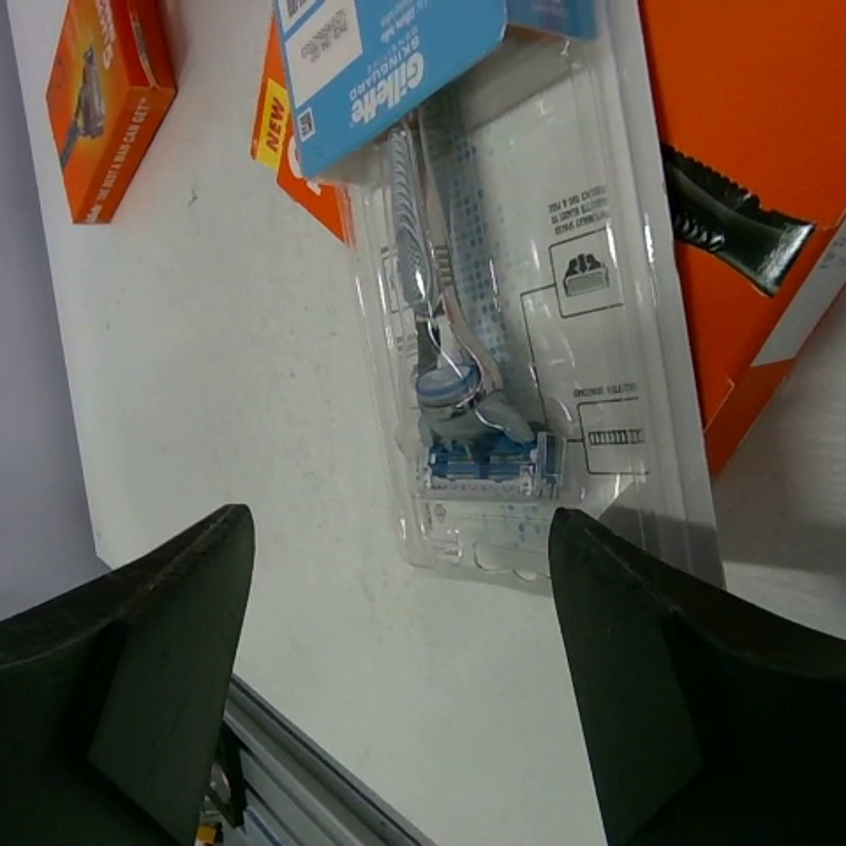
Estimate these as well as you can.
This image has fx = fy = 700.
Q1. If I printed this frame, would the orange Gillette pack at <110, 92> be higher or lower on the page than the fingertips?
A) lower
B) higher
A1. B

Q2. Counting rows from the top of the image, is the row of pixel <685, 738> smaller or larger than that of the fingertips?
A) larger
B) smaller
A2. A

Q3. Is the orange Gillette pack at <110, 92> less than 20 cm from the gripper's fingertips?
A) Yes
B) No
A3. B

